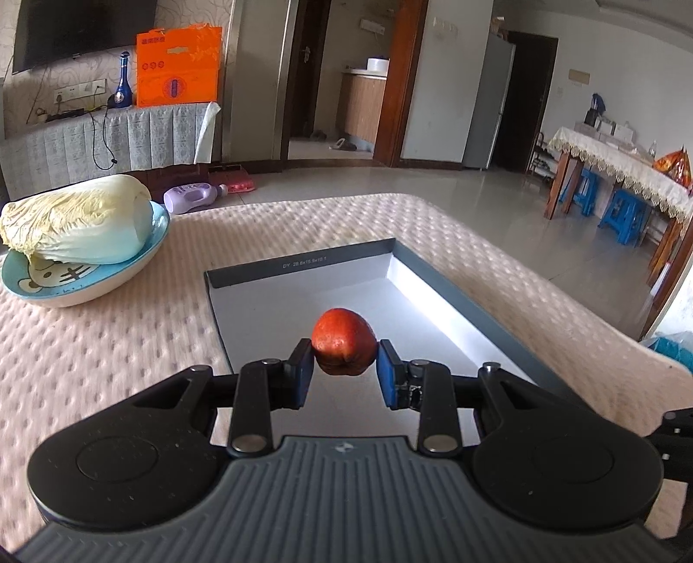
**Question:** A time-of-flight sensor at the camera times light round trips. Which gives the longer round trip: the napa cabbage at <78, 219> or the red fruit at <344, 341>?
**Answer:** The napa cabbage

**Question:** If the napa cabbage at <78, 219>'s image x-coordinate (increasing rightward) were mistakenly reported using the red fruit at <344, 341>'s, would the value be too large or too small?
**Answer:** Too large

**Question:** Which direction, right or left from the camera's perspective, does the red fruit at <344, 341> travel if someone pushes it directly away from the napa cabbage at <78, 219>?
**Answer:** Right

**Question:** If the camera moved only as far as the red fruit at <344, 341> is away, would it still fall short of the napa cabbage at <78, 219>?
**Answer:** Yes

